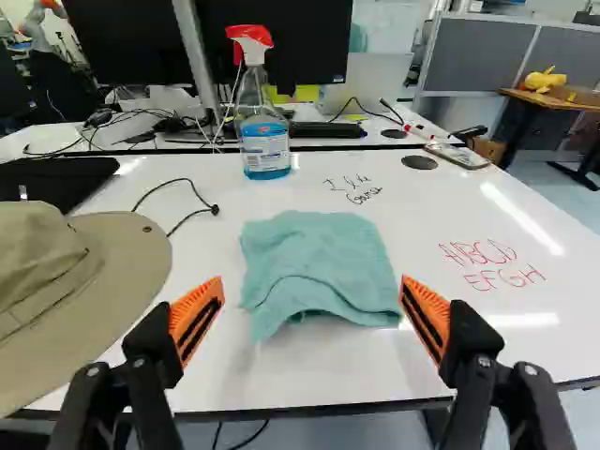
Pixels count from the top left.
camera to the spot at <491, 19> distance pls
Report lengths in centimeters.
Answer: 157.7 cm
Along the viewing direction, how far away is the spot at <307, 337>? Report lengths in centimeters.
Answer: 22.6 cm
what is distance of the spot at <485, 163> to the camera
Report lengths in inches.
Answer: 21.8 in
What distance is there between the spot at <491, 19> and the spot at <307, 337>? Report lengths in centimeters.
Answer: 255.0 cm
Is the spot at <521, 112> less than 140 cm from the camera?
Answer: nope
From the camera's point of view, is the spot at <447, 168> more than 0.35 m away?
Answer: yep
